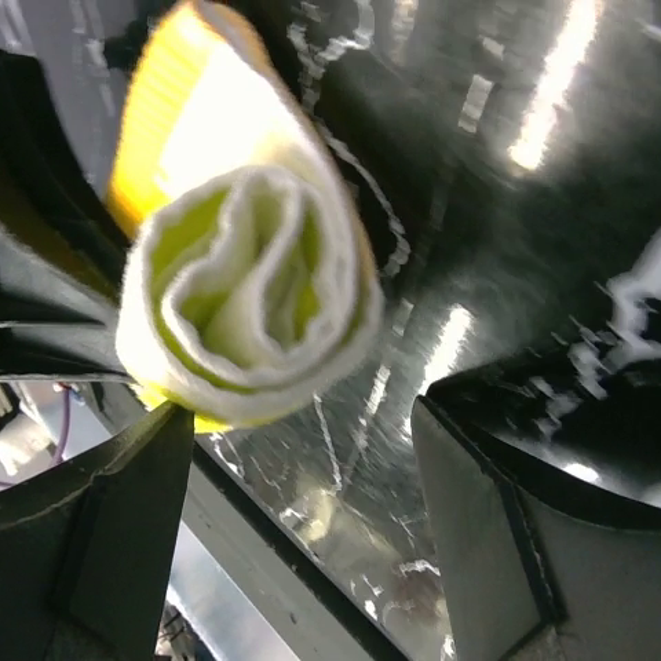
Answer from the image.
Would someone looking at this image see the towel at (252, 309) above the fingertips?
Yes.
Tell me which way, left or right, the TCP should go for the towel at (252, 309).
Left, as far as I can tell.
